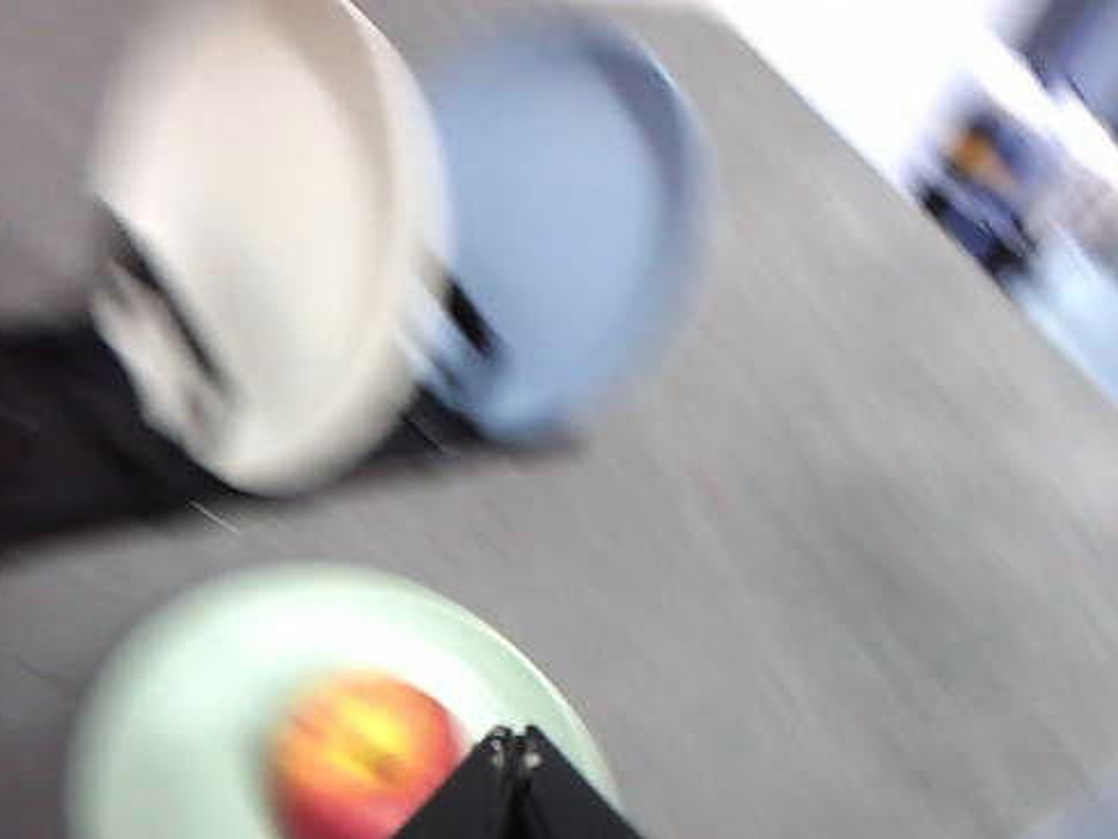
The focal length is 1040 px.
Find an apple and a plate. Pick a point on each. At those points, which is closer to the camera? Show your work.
Apple: pixel (353, 769), depth ≈ 35.7 cm
Plate: pixel (166, 755), depth ≈ 39.8 cm
Comparison: 35.7 < 39.8
Answer: apple
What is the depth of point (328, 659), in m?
0.450
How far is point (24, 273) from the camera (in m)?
0.535
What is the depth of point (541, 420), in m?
0.532
